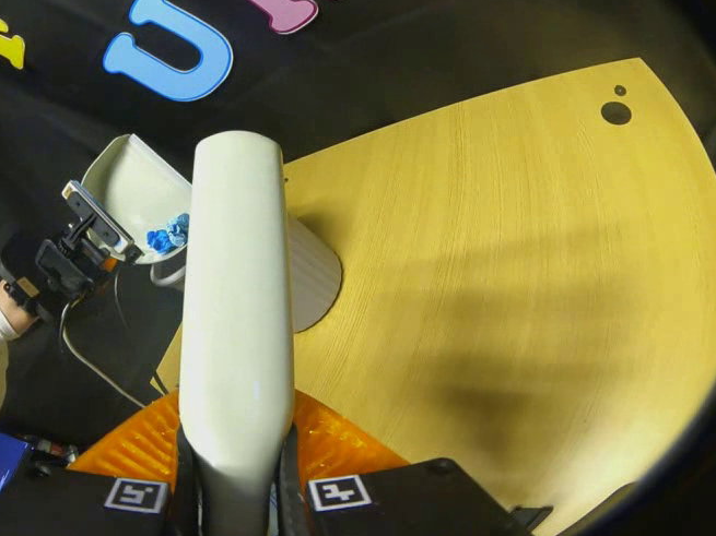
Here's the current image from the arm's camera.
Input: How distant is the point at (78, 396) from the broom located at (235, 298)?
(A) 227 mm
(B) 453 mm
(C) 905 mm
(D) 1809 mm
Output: D
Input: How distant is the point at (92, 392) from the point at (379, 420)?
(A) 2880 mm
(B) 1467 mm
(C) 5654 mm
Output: B
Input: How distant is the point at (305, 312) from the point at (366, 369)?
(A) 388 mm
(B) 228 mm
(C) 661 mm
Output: B
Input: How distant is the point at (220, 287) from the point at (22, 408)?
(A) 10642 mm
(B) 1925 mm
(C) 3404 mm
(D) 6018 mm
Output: B
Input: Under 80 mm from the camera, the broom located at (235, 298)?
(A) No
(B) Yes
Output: A
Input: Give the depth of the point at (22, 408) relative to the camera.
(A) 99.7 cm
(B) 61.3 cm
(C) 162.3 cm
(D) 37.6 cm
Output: A
